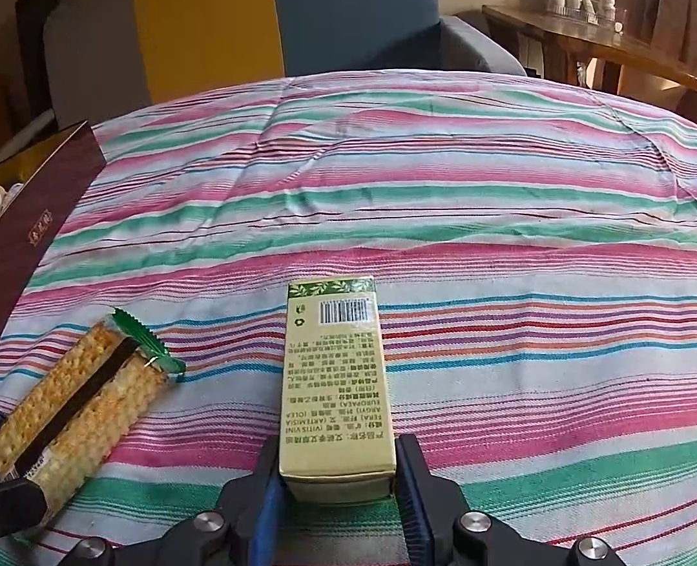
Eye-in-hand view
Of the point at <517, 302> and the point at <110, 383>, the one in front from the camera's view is the point at <110, 383>.
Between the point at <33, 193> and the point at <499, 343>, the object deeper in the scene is the point at <33, 193>.
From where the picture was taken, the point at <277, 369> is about 14.7 cm away.
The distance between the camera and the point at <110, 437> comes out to 12.3 cm.
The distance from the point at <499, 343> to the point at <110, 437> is 15.6 cm.
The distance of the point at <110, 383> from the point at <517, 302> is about 17.1 cm.
